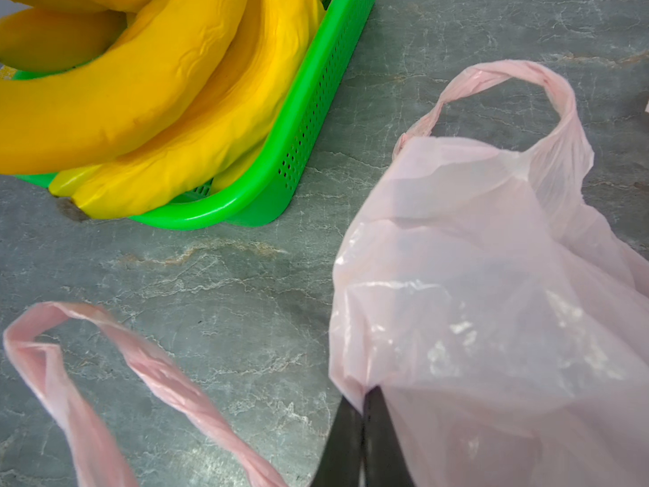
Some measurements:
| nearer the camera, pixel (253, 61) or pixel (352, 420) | pixel (352, 420) |
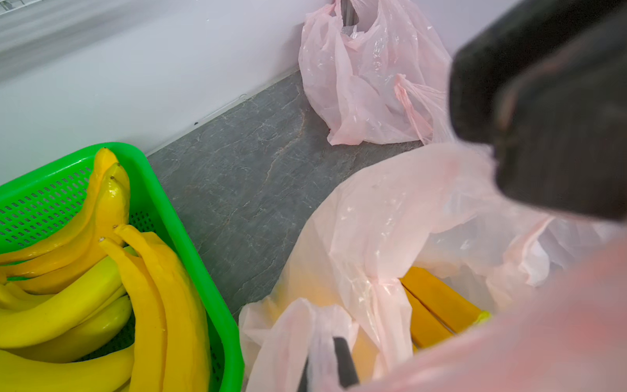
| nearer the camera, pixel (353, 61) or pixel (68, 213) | pixel (68, 213) |
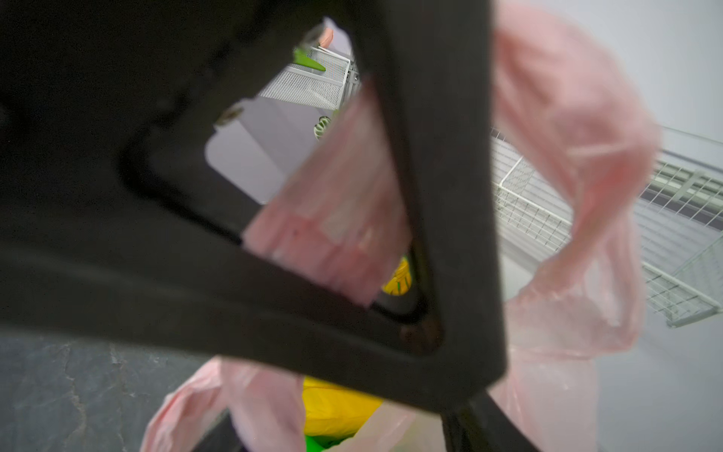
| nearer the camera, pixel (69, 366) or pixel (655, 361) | pixel (69, 366) |
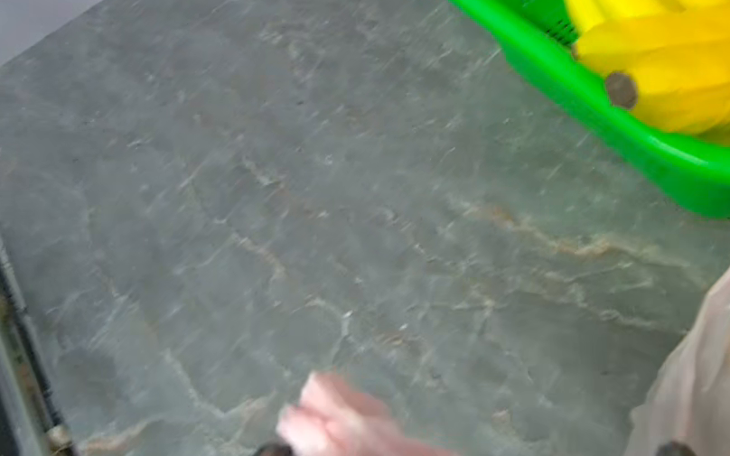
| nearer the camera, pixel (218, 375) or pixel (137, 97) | pixel (218, 375) |
